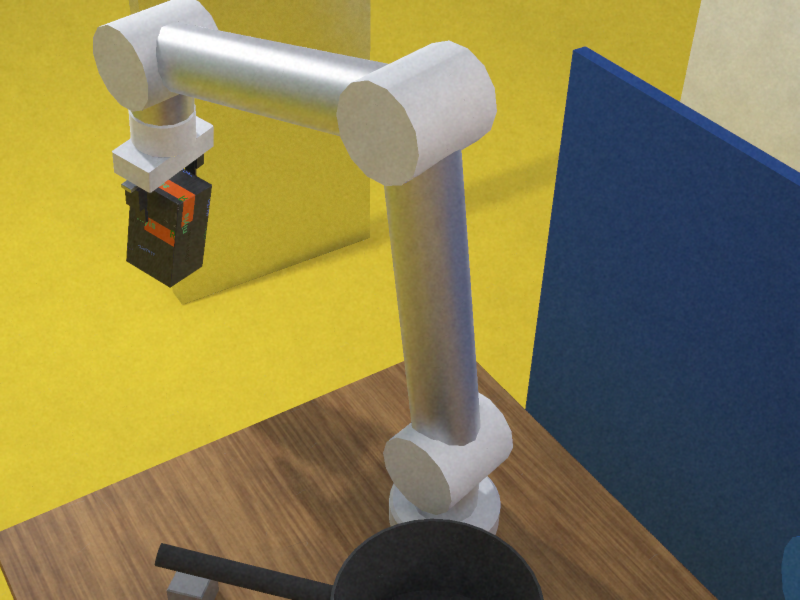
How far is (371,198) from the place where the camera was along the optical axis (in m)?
3.18

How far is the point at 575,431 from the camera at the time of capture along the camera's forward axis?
1554 millimetres

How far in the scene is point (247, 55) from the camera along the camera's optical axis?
100.5cm

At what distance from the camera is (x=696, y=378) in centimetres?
127.9

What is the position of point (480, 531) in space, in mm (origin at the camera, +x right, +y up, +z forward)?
(80, -230, 1045)

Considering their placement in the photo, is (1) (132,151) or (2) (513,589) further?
(1) (132,151)

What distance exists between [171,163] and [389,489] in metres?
0.46

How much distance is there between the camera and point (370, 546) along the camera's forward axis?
1.04 metres

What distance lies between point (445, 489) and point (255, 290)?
1825 mm

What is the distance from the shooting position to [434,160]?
889 millimetres

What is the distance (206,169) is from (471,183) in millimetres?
973

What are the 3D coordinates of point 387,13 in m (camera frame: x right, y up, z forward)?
(-0.050, 1.145, 4.207)

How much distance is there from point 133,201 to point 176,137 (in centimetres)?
10.2

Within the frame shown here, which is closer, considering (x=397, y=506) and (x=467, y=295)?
(x=467, y=295)

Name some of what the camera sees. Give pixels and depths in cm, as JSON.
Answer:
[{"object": "cube", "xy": [191, 588], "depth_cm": 107.5}]

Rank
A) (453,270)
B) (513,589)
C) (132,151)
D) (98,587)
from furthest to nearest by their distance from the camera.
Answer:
1. (132,151)
2. (98,587)
3. (513,589)
4. (453,270)

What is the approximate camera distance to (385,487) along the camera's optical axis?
1.23 meters

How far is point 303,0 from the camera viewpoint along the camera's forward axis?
2.46 meters
